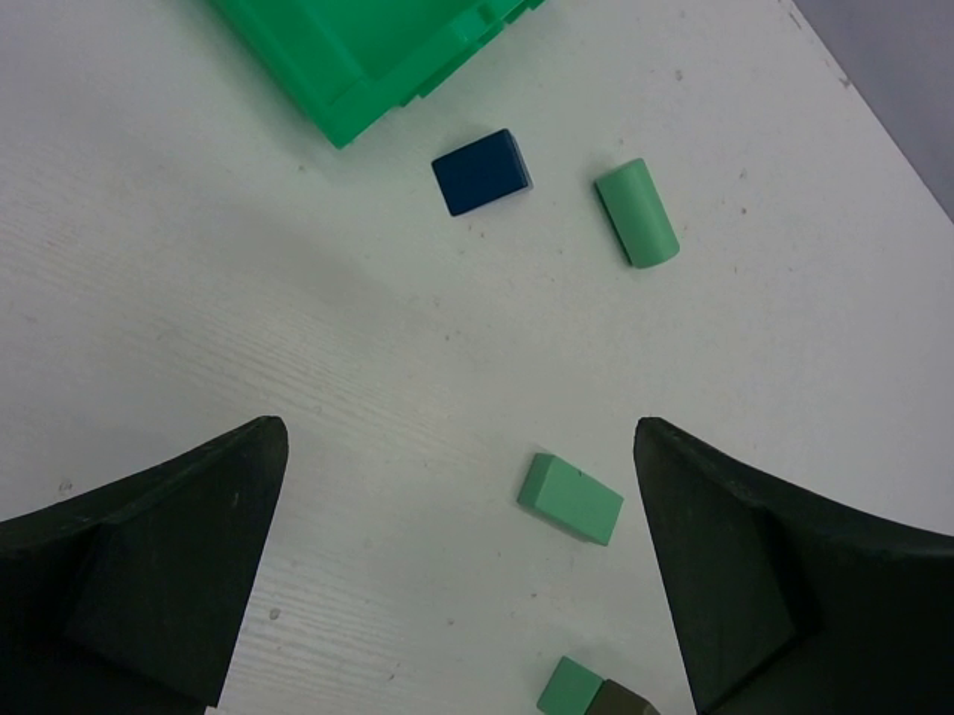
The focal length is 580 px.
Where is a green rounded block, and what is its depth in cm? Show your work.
Position in the image: (628, 189)
Opposite edges: (618, 169), (659, 263)
Size in the image = √((659 - 618)² + (263 - 169)²) = 103 px
Real size ≈ 5.9 cm
Depth = focal length × real size / size in the image = 580 × 5.9 / 103 = 33.2 cm
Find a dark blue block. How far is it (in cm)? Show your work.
Position in the image: (485, 170)
Opposite edges: (441, 188), (520, 156)
Size in the image = √((520 - 441)² + (188 - 156)²) = 85 px
Real size ≈ 4.1 cm
Depth = focal length × real size / size in the image = 580 × 4.1 / 85 = 28.0 cm
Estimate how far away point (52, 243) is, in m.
0.200
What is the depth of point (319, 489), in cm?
24.6
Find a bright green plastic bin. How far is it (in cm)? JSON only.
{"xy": [352, 60], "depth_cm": 21.7}
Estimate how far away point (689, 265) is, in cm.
38.8
